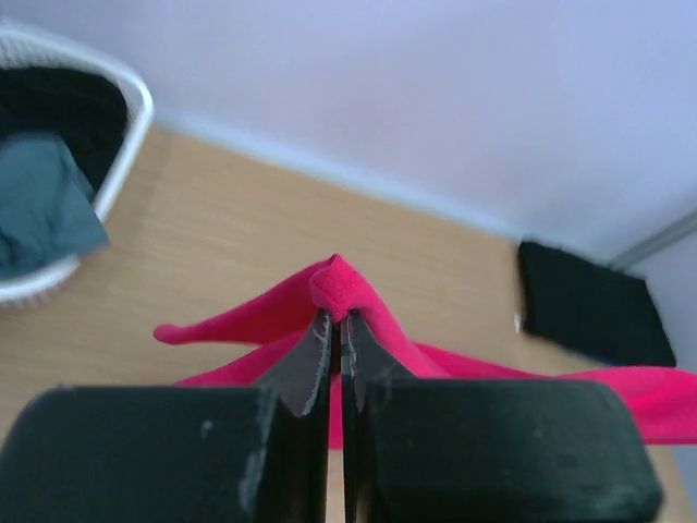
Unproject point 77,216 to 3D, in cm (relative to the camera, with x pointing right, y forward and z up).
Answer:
(-27.1, 42.2, 4.7)

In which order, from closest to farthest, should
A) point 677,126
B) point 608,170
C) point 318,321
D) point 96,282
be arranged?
1. point 318,321
2. point 96,282
3. point 677,126
4. point 608,170

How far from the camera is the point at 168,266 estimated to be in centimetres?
54.1

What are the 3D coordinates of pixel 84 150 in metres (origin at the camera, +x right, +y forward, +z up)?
(-0.314, 0.501, 0.134)

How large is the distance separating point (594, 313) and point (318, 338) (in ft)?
2.620

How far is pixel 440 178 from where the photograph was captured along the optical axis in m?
0.762

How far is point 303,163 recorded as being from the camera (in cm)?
72.6

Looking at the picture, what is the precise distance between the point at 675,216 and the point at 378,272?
0.622 metres

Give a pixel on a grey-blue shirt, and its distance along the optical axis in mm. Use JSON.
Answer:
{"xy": [38, 207], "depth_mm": 414}

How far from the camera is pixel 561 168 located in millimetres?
733

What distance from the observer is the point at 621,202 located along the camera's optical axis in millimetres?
799

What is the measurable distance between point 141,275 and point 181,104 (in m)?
0.287

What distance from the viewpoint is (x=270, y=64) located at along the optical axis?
59.3cm

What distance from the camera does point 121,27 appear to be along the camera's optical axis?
1.821ft

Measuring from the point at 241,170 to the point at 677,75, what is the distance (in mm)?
643

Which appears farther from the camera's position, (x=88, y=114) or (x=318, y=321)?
(x=88, y=114)

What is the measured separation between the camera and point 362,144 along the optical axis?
70.3 centimetres

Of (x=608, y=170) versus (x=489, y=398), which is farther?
(x=608, y=170)
